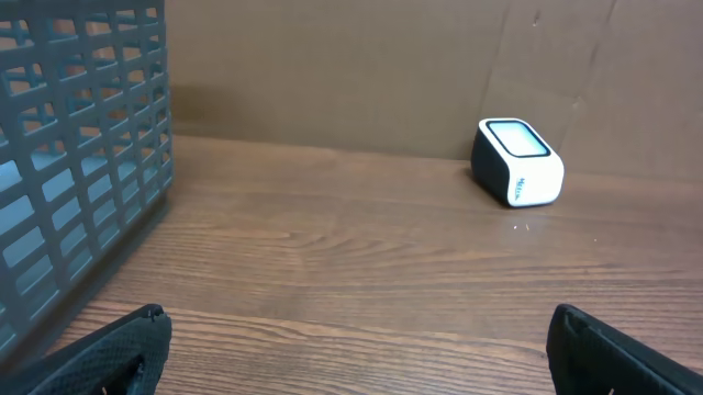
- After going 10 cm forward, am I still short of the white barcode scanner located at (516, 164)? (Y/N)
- Y
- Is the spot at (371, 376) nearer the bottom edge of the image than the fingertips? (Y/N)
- Y.
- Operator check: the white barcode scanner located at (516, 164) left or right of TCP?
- Right for the white barcode scanner located at (516, 164).
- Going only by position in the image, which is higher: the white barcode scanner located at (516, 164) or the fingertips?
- The white barcode scanner located at (516, 164) is higher in the image.
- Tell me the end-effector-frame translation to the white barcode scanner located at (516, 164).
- Go 20.9 cm right, 8.8 cm down and 35.9 cm forward.
